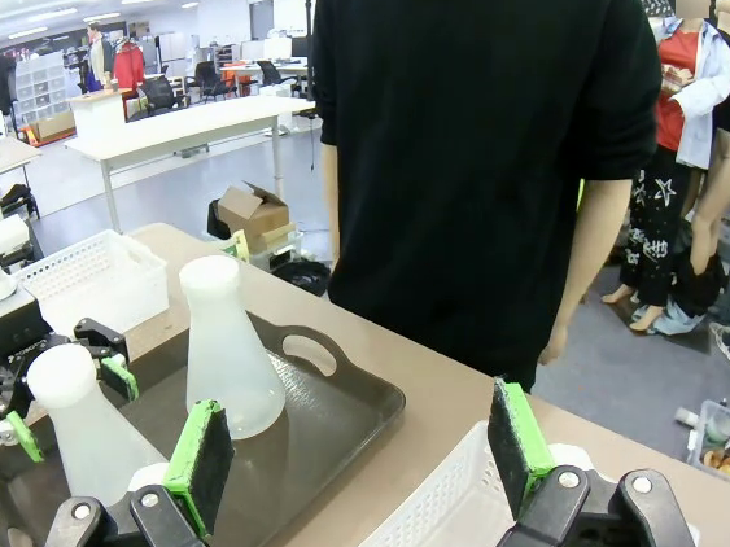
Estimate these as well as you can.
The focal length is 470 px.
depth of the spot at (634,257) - 182.0 centimeters
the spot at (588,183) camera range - 51.0 centimeters
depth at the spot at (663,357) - 161.0 centimeters
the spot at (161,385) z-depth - 50.3 centimeters
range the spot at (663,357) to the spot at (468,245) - 157.8 centimeters
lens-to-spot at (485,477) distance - 39.1 centimeters
